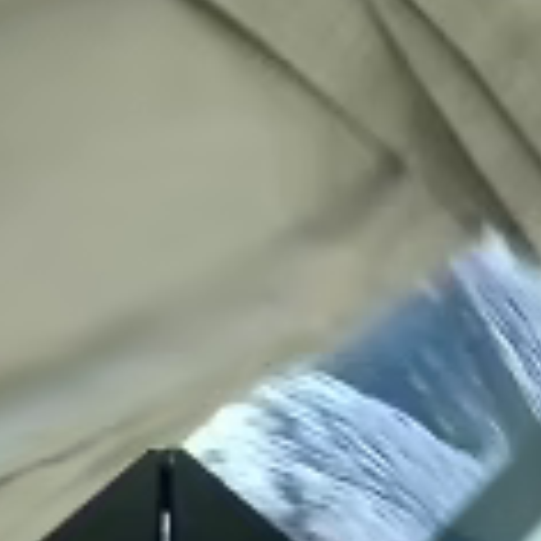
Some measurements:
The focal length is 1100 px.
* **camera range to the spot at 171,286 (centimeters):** 27.0
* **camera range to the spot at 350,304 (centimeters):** 30.5
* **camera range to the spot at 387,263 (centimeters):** 30.7
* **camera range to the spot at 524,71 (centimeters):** 30.9
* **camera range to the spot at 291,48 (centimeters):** 27.5
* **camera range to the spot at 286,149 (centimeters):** 28.0
